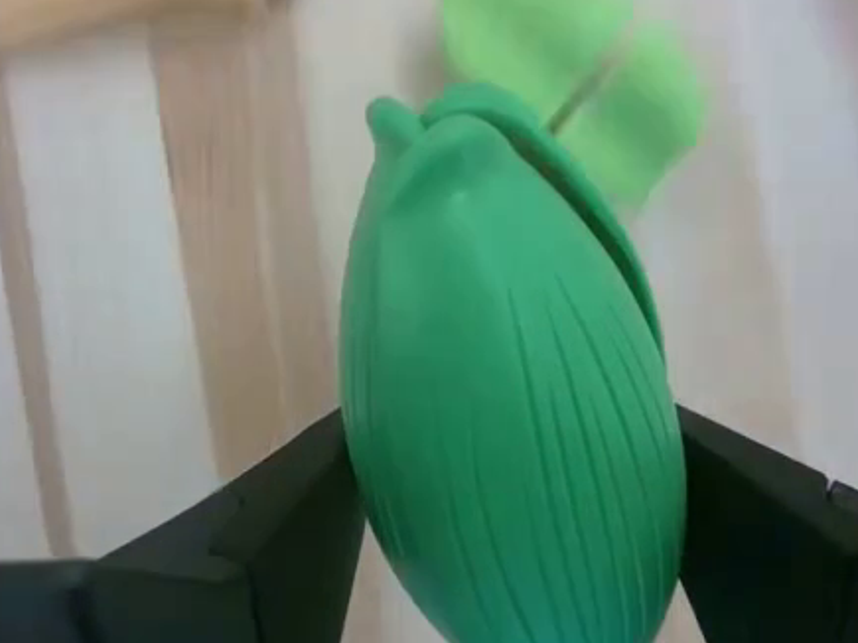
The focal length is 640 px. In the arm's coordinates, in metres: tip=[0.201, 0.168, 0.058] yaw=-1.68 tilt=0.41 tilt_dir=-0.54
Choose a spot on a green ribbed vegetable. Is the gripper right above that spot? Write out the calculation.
Green ribbed vegetable: pixel (501, 391)
Spot straight below the gripper: (507, 426)
Offset right in the image ≈ -0.011 m
Offset up in the image ≈ 0.010 m
Image right, in the arm's axes = (cos(yaw), sin(yaw)) = (cos(-1.68), sin(-1.68)) = (-0.109, -0.994)
Image up, in the arm's axes = (-sin(yaw), cos(yaw)) = (0.994, -0.109)
Move = offset right × image right + offset up × image up = -0.011 × (-0.109, -0.994) + 0.010 × (0.994, -0.109) = (0.011, 0.010) m
Target = tip + move = (0.201, 0.168) + (0.011, 0.010) = (0.212, 0.178) m
Distance to move = √(0.011² + 0.010²) = 0.015 m
Lined up (within 0.02 m)? 0.015 < 0.02, so yes
